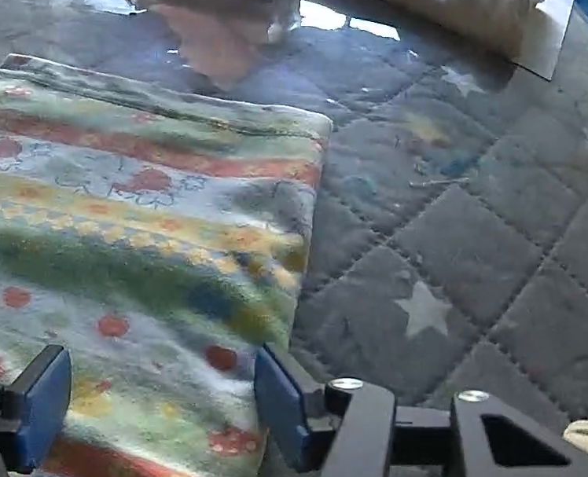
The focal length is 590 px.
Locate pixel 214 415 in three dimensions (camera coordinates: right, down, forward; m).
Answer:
(-0.021, 0.050, 0.159)

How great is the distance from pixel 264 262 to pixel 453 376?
7.5 centimetres

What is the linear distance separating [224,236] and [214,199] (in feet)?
0.068

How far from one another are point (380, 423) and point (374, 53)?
0.265 m

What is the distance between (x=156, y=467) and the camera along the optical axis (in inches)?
5.67

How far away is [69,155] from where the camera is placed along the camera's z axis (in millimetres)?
220

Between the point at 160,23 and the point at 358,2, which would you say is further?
the point at 358,2

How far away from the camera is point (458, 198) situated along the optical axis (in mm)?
246

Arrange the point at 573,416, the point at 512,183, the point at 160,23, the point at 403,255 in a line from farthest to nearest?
the point at 160,23 > the point at 512,183 > the point at 403,255 > the point at 573,416

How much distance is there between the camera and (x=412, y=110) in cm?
28.3

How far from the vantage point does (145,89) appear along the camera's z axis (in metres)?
0.260

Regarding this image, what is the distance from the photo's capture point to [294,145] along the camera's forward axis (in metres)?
0.245

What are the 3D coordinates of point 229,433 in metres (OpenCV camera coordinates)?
(-0.016, 0.054, 0.157)

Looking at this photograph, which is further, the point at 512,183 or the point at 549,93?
the point at 549,93

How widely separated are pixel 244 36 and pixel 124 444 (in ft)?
0.757

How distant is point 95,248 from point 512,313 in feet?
0.500

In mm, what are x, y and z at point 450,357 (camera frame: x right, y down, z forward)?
(54, 40, 192)

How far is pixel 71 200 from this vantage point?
202 mm

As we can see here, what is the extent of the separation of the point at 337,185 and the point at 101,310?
0.358 feet

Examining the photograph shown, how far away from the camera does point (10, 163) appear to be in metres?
0.211

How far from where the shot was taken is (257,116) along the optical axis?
0.257 m

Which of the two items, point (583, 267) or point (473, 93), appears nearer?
point (583, 267)

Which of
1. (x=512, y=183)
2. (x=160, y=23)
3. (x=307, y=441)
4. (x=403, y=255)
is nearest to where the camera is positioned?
(x=307, y=441)
